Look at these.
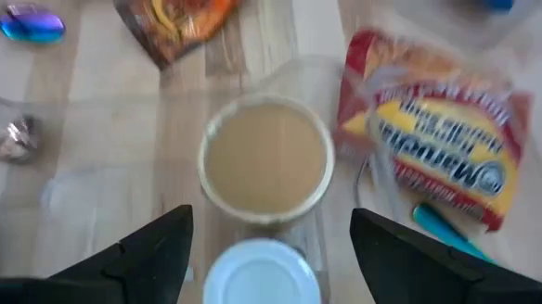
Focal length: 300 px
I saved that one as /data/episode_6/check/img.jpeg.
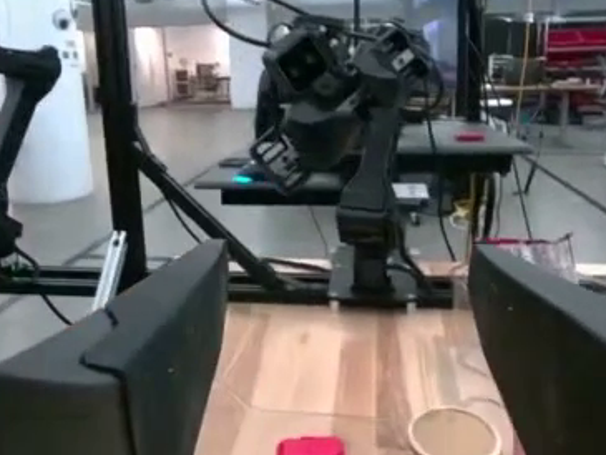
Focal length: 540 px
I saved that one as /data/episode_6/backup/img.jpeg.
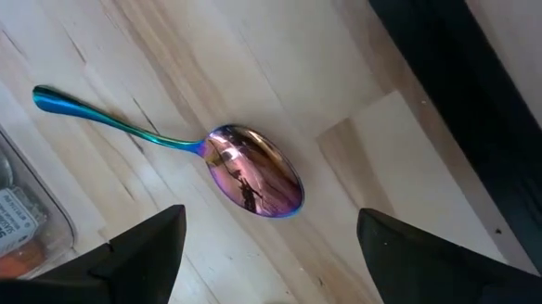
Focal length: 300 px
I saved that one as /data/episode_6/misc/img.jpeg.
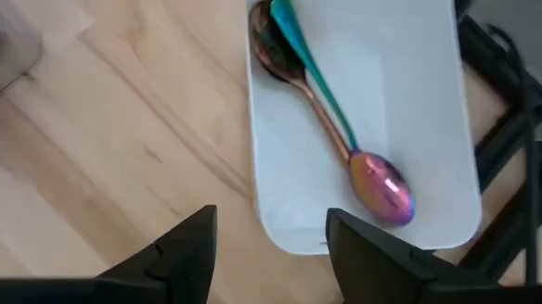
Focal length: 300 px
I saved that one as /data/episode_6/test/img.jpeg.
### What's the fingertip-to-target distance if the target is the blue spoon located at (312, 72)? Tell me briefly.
18.3 cm in a straight line.

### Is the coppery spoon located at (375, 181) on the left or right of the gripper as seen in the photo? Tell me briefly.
My answer: right.

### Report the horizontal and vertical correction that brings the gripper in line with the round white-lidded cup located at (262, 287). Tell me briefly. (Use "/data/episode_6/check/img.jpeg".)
The offset is 0.4 cm to the left and 2.8 cm down.

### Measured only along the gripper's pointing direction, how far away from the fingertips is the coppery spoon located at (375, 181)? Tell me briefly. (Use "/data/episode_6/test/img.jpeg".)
12.0 cm or so.

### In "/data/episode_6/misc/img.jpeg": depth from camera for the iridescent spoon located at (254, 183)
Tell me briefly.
The iridescent spoon located at (254, 183) sits about 14.0 cm away.

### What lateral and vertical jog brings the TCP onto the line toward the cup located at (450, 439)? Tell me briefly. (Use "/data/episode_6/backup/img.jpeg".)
8.5 cm to the right and 22.3 cm down, roughly.

